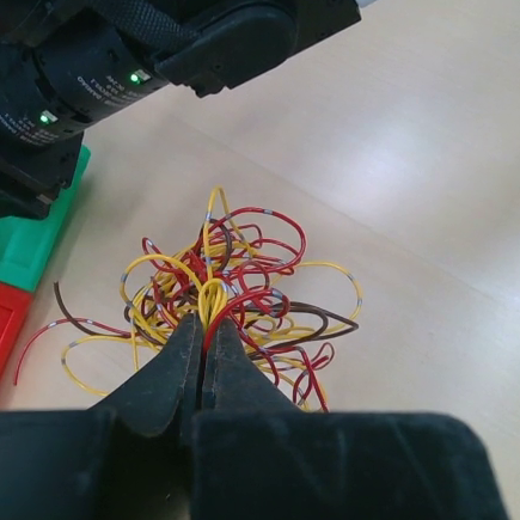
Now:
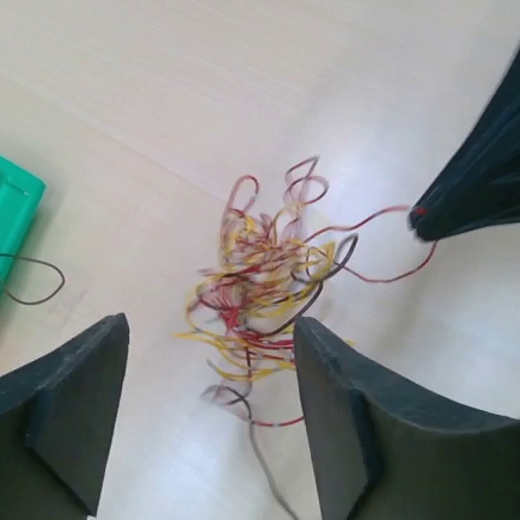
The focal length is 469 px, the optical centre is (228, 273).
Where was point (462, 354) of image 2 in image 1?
[507, 328]
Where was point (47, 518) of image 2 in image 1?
on the gripper
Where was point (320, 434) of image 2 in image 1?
on the gripper
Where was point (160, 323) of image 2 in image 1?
hidden
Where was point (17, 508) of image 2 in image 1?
on the gripper
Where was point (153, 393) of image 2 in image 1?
hidden
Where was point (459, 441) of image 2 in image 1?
on the gripper
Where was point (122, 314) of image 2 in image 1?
moved
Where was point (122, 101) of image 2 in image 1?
hidden
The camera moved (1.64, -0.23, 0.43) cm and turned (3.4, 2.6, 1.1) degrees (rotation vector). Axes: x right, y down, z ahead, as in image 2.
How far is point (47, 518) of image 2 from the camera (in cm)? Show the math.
Same point in image 1: it moves with the camera, so can't triangulate
Depth ≈ 8.4 cm
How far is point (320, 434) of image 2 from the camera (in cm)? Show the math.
Same point in image 1: it moves with the camera, so can't triangulate
Depth ≈ 10.9 cm
